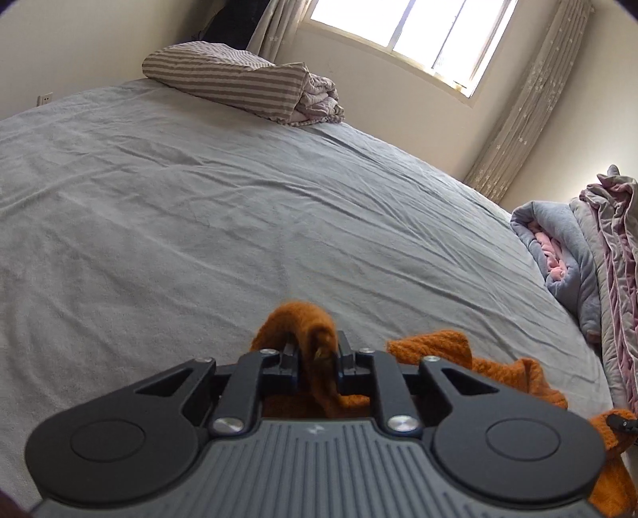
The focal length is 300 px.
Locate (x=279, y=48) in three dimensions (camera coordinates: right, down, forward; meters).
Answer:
(-0.241, -1.476, 1.580)

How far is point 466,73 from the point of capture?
1.685 metres

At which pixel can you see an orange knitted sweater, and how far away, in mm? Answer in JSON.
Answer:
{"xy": [499, 371], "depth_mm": 278}

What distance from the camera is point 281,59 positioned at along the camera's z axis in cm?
166.7

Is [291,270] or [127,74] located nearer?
[291,270]

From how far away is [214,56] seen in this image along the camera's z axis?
2.208ft

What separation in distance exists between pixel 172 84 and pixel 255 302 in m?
0.796

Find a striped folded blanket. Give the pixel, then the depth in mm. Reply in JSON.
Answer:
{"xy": [239, 82], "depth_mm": 644}

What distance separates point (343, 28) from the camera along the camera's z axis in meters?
1.637

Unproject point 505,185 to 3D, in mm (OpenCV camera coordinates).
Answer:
(1468, -643, 1891)

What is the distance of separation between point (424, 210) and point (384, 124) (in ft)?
5.317

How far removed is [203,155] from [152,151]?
0.086 metres

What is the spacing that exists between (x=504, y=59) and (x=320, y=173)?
84.47 inches

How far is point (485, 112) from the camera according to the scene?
173.0 cm

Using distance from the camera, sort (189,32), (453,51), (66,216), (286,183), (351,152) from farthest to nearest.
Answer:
(453,51) → (189,32) → (351,152) → (286,183) → (66,216)

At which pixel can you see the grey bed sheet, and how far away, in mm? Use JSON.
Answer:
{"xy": [199, 223], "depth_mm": 306}

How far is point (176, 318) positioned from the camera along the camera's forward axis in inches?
8.26

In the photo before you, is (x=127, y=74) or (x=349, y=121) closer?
(x=127, y=74)

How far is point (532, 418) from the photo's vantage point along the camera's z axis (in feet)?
0.168

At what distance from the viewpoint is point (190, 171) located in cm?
38.4
